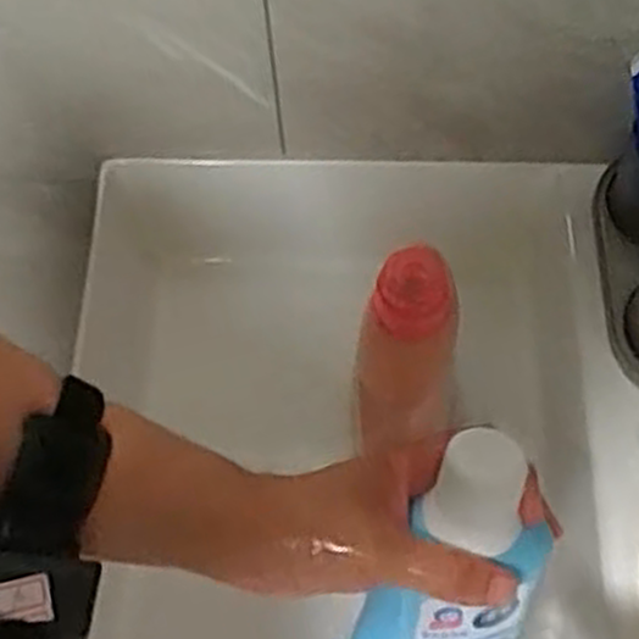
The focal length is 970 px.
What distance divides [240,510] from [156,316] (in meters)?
0.40

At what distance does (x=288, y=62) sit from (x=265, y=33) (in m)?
0.03

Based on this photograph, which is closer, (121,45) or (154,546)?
(154,546)

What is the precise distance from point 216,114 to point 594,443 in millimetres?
353

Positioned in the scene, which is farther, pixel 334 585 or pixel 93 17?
pixel 93 17

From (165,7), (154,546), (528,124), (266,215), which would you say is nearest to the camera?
(154,546)

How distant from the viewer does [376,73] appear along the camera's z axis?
641 millimetres

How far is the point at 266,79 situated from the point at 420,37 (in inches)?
4.49

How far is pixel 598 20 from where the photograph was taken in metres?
0.58

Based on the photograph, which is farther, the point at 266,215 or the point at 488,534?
the point at 266,215

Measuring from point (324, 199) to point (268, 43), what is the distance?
185 mm

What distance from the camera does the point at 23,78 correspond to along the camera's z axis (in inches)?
26.29

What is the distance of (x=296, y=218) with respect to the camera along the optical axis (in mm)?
793

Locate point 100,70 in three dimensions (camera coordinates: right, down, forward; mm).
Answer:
(-148, -169, 654)

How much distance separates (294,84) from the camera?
658mm

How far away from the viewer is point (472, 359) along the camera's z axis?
2.487 feet

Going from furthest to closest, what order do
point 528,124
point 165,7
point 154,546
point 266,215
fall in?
point 266,215 → point 528,124 → point 165,7 → point 154,546

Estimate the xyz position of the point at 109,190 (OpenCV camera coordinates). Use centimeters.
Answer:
(-16.6, -10.2, 77.0)

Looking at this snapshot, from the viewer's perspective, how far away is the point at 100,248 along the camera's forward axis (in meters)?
0.80

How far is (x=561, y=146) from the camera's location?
2.328ft

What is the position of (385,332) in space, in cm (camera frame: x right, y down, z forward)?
(4.0, 0.8, 58.1)

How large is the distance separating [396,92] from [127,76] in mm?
184

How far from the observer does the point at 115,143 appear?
73.5 cm
